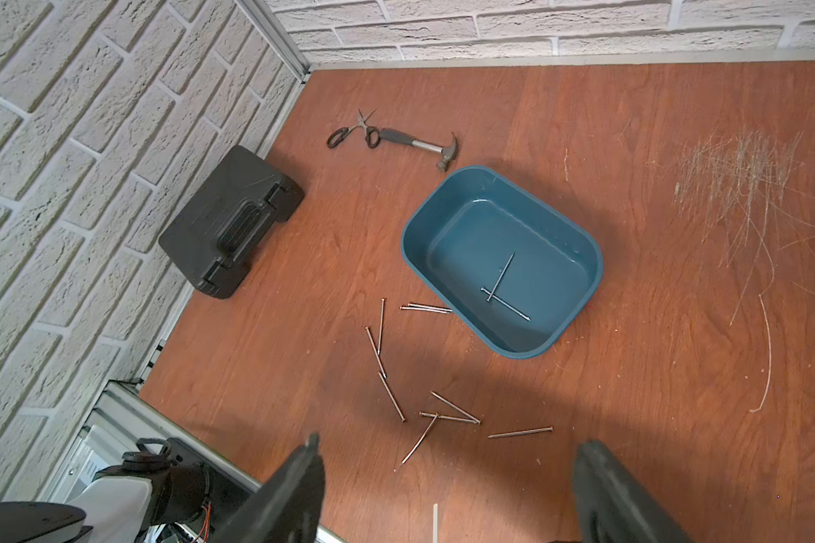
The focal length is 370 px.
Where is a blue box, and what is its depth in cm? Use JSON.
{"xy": [481, 220], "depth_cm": 54.8}
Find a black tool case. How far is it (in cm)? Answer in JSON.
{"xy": [248, 197], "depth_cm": 67.7}
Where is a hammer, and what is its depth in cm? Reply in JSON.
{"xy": [388, 134], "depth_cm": 67.5}
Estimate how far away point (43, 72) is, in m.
0.548
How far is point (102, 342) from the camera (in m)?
0.679
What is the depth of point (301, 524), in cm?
7.4
